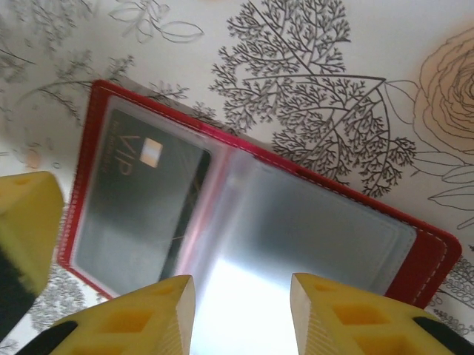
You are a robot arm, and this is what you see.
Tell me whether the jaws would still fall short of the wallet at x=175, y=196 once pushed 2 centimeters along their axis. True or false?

True.

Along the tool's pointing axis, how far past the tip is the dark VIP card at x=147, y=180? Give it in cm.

Estimated 4.5 centimeters.

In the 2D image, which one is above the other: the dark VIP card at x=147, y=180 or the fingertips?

The dark VIP card at x=147, y=180 appears above the fingertips in the 2D image.

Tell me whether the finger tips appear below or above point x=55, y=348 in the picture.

In the picture, the finger tips are above point x=55, y=348.

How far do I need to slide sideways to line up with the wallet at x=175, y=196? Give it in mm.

About 28 millimeters to the left, I think.

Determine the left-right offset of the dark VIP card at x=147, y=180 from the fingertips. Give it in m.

0.041 meters to the left, roughly.

